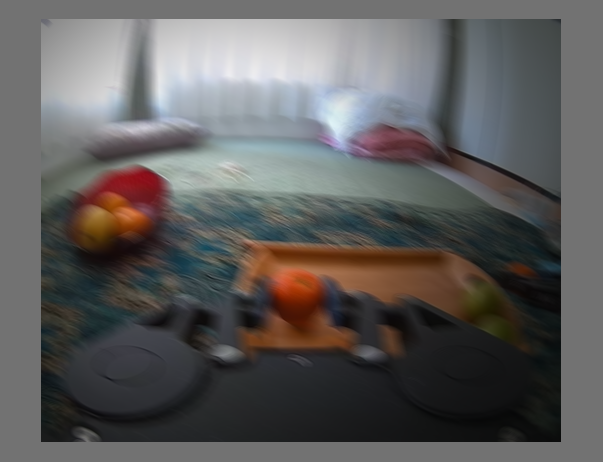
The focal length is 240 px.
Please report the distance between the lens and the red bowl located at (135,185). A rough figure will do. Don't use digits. forty-two centimetres
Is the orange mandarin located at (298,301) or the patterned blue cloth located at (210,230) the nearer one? the orange mandarin
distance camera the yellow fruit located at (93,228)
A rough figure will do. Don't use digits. twenty-seven centimetres
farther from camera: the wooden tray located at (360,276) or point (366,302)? the wooden tray located at (360,276)
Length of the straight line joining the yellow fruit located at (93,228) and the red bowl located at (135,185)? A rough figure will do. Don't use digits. eighteen centimetres
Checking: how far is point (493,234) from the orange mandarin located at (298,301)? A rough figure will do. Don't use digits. sixty-seven centimetres
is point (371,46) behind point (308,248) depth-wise yes
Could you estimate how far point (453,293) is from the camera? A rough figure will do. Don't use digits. thirty-one centimetres
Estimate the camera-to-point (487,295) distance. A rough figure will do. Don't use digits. twenty-three centimetres
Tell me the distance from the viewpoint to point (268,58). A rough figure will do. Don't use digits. one hundred thirty-two centimetres
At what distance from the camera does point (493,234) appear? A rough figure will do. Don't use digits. fifty-two centimetres
